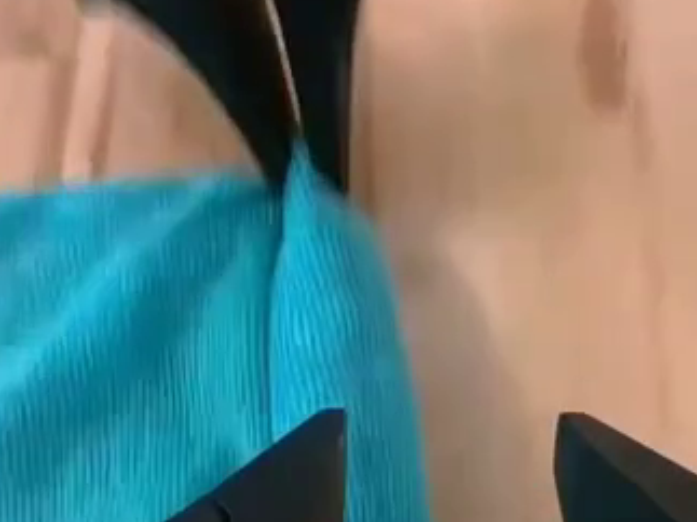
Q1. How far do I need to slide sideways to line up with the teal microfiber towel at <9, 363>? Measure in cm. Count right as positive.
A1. -11.6

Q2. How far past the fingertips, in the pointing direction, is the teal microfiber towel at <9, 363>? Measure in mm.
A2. 76

